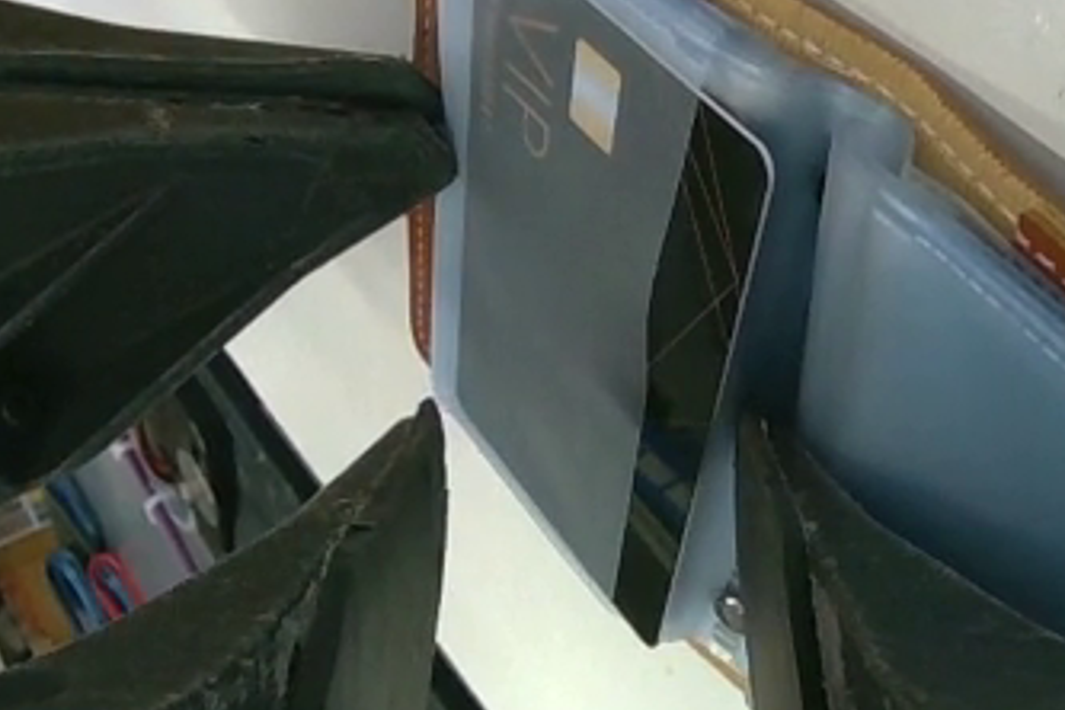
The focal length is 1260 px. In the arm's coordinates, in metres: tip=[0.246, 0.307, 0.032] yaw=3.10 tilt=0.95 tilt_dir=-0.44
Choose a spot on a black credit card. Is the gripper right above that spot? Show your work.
Black credit card: pixel (615, 193)
Where the gripper would land: (641, 419)
Offset right in the picture ≈ -0.005 m
Offset up in the picture ≈ 0.029 m
Picture right, in the arm's axes = (cos(yaw), sin(yaw)) = (cos(3.10), sin(3.10)) = (-0.999, 0.042)
Picture up, in the arm's axes = (-sin(yaw), cos(yaw)) = (-0.042, -0.999)
Move = offset right × picture right + offset up × picture up = -0.005 × (-0.999, 0.042) + 0.029 × (-0.042, -0.999) = (0.004, -0.029) m
New position = tip + move = (0.246, 0.307) + (0.004, -0.029) = (0.250, 0.278) m
Distance to move = √(0.004² + (-0.029)²) = 0.029 m
Lined up (within 0.02 m)? 0.029 ≥ 0.02, so no
